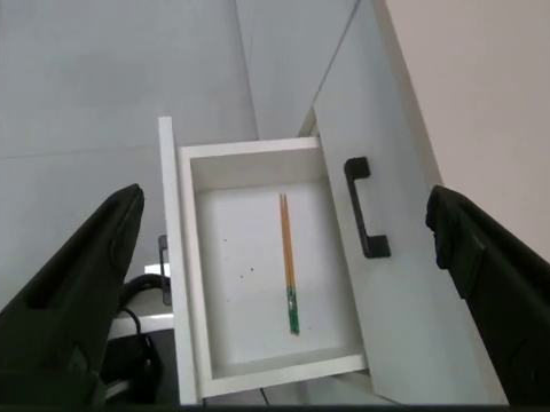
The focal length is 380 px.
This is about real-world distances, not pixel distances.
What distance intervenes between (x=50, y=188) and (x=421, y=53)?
1027mm

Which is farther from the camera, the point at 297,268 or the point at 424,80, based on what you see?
the point at 297,268

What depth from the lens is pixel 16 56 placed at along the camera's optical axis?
109.8cm

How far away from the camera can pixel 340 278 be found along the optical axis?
0.61m

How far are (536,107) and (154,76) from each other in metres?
1.04

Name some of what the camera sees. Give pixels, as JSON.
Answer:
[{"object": "white drawer", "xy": [174, 252]}]

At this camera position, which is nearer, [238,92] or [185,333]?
[185,333]

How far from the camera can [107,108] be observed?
3.487 feet

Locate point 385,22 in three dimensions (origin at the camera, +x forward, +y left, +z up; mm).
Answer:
(275, -80, 135)

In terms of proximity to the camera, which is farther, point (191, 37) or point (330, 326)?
point (191, 37)

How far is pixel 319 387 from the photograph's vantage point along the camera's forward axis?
2.214 ft

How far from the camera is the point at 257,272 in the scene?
60.7 cm

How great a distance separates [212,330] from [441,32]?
497 millimetres

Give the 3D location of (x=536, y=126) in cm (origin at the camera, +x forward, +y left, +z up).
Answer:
(25.1, -17.3, 5.3)

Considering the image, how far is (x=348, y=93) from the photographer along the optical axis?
16.40 inches

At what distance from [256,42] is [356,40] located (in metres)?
0.59

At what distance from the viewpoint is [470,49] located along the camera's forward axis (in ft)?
0.86

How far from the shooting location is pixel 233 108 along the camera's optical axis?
41.89 inches
